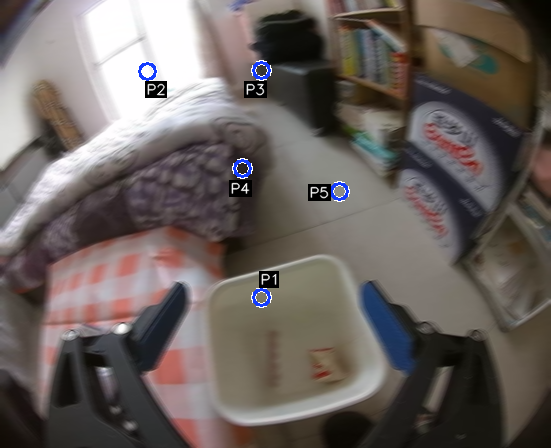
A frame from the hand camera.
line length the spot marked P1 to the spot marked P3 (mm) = 2025
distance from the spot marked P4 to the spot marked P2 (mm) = 2342
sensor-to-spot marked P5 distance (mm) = 787
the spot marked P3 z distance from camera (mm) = 1609
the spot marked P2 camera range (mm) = 1568
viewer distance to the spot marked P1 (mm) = 350
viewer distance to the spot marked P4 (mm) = 507
